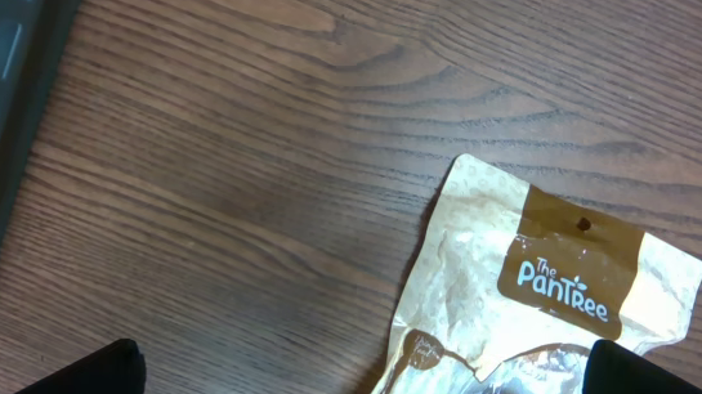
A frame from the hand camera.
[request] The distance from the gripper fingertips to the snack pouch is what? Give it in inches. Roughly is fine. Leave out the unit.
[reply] 6
